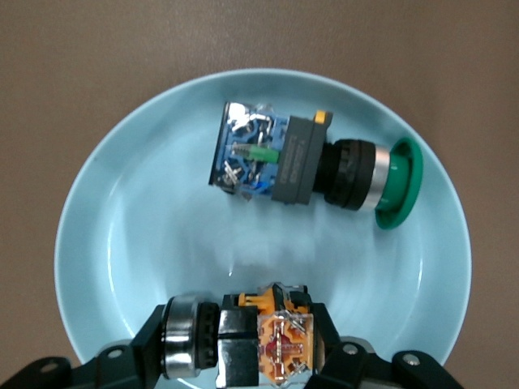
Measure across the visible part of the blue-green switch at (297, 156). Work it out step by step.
Actual size: about 7.7 cm
Edge pixels: (218, 139), (420, 184)
Apparent size = sqrt((420 - 218)^2 + (184 - 139)^2) = 207 px
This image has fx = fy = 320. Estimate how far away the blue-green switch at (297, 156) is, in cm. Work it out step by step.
Depth = focal length * actual size / apparent size = 320 * 7.7 / 207 = 11.9 cm
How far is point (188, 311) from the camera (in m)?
0.132
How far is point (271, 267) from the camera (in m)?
0.158
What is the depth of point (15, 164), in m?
0.152
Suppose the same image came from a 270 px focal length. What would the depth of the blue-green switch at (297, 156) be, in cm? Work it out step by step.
Depth = focal length * actual size / apparent size = 270 * 7.7 / 207 = 10.0 cm
